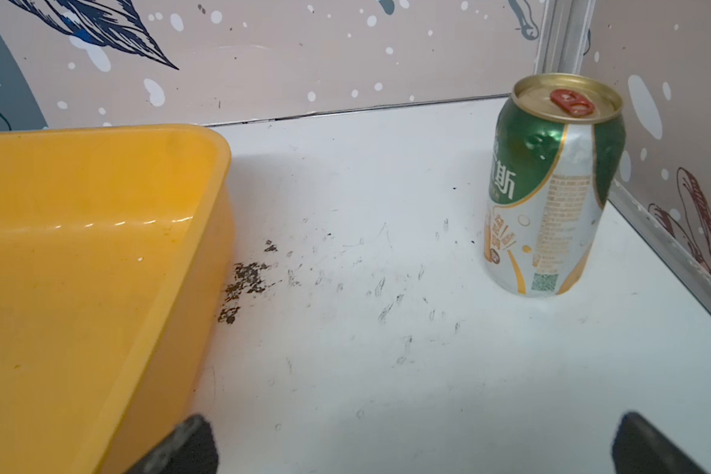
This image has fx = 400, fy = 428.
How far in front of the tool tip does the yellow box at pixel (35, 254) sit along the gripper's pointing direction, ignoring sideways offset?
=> Close to 16.8 centimetres.
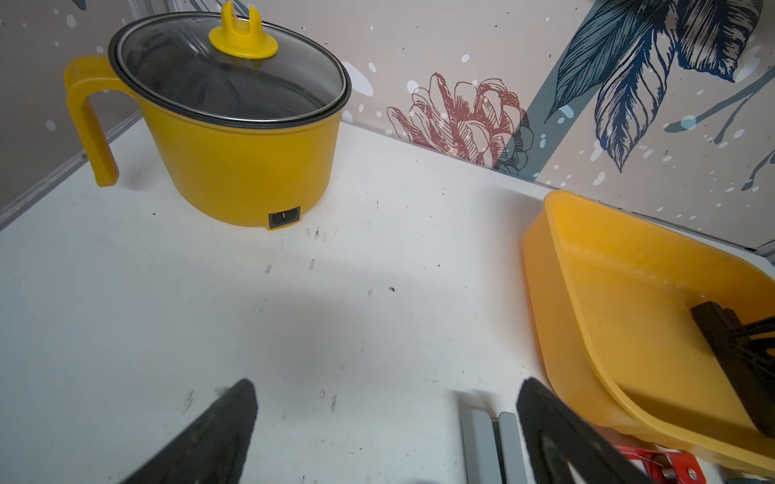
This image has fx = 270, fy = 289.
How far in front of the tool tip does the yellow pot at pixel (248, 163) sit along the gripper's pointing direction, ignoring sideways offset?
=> Close to 14.9 centimetres.
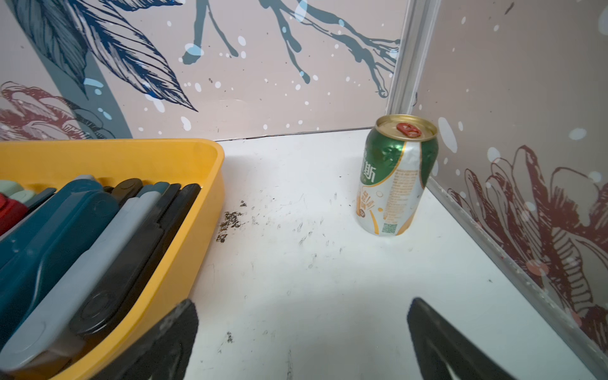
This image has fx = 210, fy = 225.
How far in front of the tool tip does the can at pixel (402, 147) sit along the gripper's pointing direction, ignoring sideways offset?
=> Close to 11.4 centimetres.
